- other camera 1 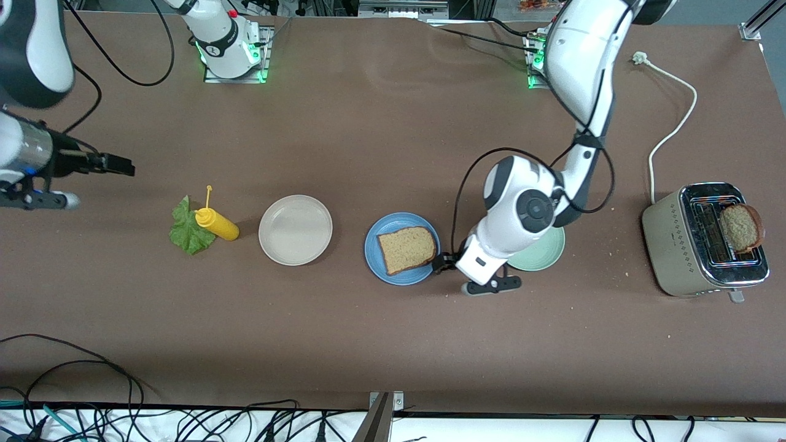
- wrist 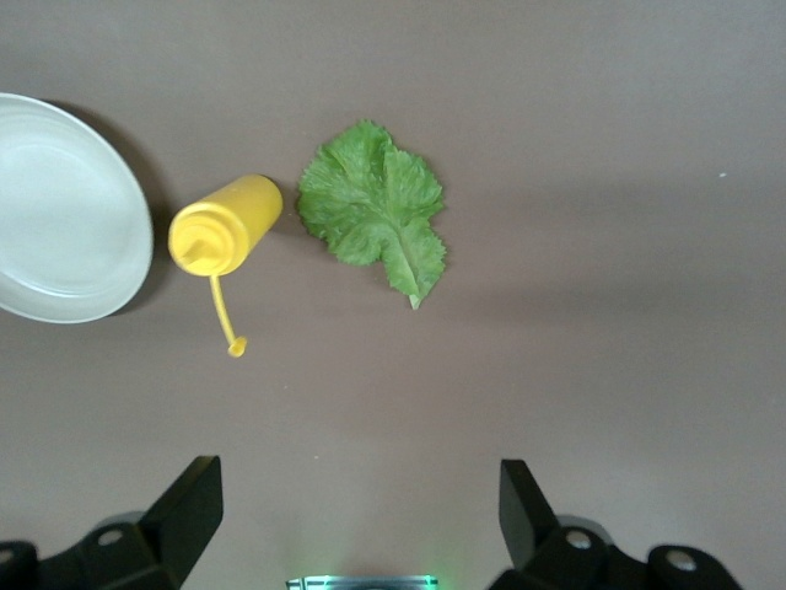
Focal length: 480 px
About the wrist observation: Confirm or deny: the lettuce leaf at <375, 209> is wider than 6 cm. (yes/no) yes
